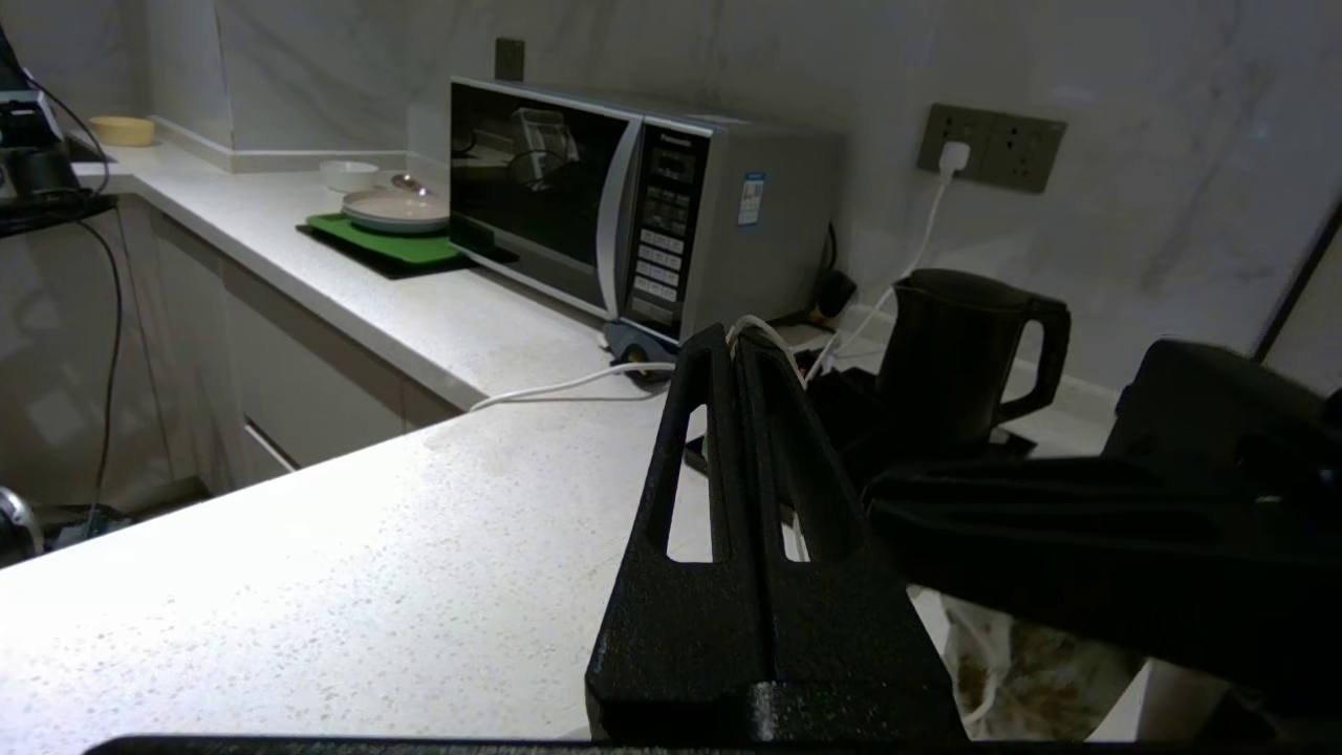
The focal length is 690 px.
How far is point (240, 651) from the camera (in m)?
0.41
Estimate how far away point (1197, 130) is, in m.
0.77
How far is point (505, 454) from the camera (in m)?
0.64
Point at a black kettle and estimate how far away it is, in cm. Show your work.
Location: (961, 318)
Edges: (885, 353), (1058, 386)
Size in the image = √((1058 - 885)² + (386 - 353)²) = 176 px
Real size ≈ 18.2 cm
Distance = focal length × real size / size in the image = 690 × 18.2 / 176 = 71.4 cm
